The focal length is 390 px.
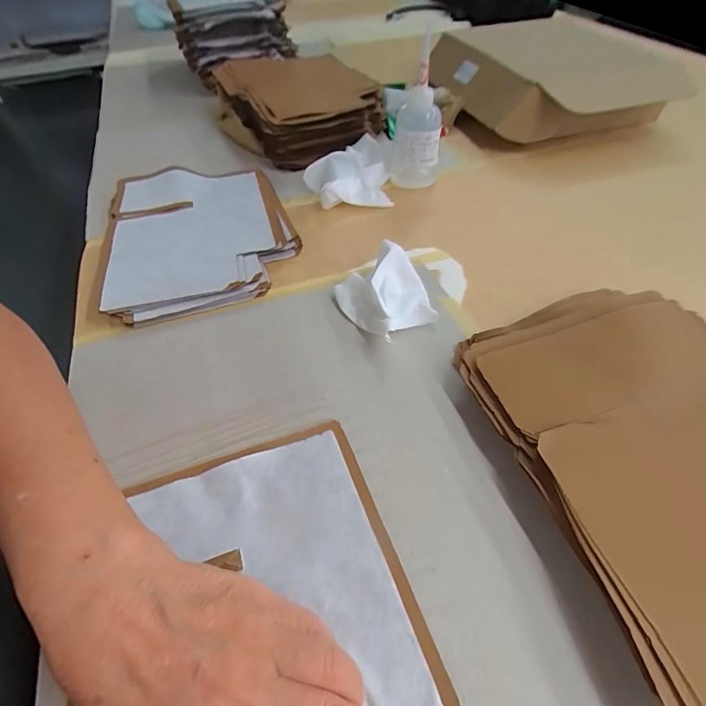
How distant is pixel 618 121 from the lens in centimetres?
61.5

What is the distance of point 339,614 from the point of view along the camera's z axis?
0.235 metres

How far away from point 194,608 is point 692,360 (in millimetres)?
379

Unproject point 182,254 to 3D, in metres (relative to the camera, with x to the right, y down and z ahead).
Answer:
(-0.191, -0.111, 0.437)

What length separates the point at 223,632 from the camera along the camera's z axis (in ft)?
0.581

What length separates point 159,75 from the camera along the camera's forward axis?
31.96 inches

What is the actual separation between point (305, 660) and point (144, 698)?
6.7cm

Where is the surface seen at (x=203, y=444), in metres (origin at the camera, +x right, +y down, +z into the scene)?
(-0.118, 0.072, 0.306)

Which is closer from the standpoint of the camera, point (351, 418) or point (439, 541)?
point (439, 541)

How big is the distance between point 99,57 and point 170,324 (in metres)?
2.638

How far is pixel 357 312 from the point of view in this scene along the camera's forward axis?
39.0 centimetres

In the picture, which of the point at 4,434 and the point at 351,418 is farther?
the point at 351,418

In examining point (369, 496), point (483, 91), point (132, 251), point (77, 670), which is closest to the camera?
point (77, 670)

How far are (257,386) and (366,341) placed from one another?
109 mm

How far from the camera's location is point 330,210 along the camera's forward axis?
51.3 centimetres

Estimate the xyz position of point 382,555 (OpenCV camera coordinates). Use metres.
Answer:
(0.019, 0.133, 0.256)

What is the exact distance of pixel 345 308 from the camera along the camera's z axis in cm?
39.4

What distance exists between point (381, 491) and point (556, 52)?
2.547 feet

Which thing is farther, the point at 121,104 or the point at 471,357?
the point at 121,104

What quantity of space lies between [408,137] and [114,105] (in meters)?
0.754

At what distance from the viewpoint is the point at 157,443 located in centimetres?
30.6

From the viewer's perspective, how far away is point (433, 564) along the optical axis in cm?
25.3

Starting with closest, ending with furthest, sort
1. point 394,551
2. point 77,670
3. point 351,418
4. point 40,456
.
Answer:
point 77,670 → point 40,456 → point 394,551 → point 351,418
